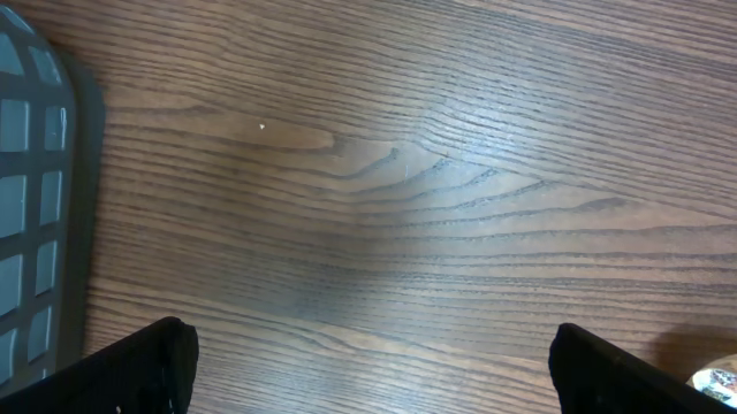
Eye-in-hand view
Input: what is distance between pixel 45,326 and pixel 233,328
Report lengths in inches. Roughly is fine.
Output: 4 in
Input: what is distance between pixel 21,27 and pixel 86,216
Report lengths in inches. Roughly is fine.
Output: 4 in
Input: what is distance between pixel 552,107 and pixel 233,93
Report lengths in inches. Roughly is fine.
Output: 8 in
Input: Is pixel 233,328 more remote from the camera than pixel 45,326? Write 1 for yes and 0 for no.
Output: 1
Input: What depth would a depth sensor at the camera report for pixel 233,93, in inches? Roughly is fine.
Output: 9 in
Input: Is pixel 21,27 set back farther from the camera than pixel 552,107? Write 1 for yes and 0 for no.
Output: 0
Input: i need the depth for pixel 373,294
Report lengths in inches. Roughly is fine.
Output: 10 in
